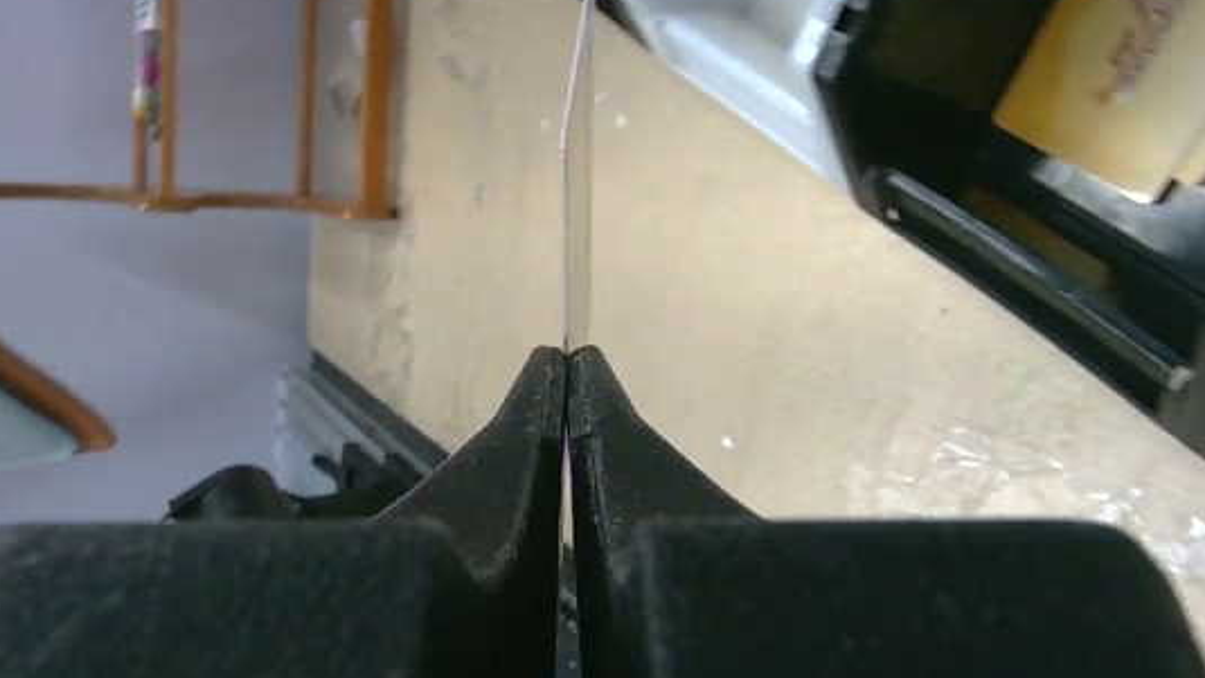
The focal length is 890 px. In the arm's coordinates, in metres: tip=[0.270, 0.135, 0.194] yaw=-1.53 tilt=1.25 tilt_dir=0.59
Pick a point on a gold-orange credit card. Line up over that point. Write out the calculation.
Gold-orange credit card: at (1156, 23)
Going straight down, the gripper lands at: (1044, 341)
Gap right in the image ≈ 0.017 m
Gap up in the image ≈ 0.083 m
Image right, in the arm's axes = (cos(yaw), sin(yaw)) = (cos(-1.53), sin(-1.53)) = (0.041, -0.999)
Image up, in the arm's axes = (-sin(yaw), cos(yaw)) = (0.999, 0.041)
Move = gap right × image right + gap up × image up = 0.017 × (0.041, -0.999) + 0.083 × (0.999, 0.041) = (0.084, -0.014) m
New position = tip + move = (0.270, 0.135) + (0.084, -0.014) = (0.354, 0.121) m
Length of the move = √(0.084² + (-0.014)²) = 0.085 m
Lined up before moving (within 0.02 m)? 0.085 ≥ 0.02, so no
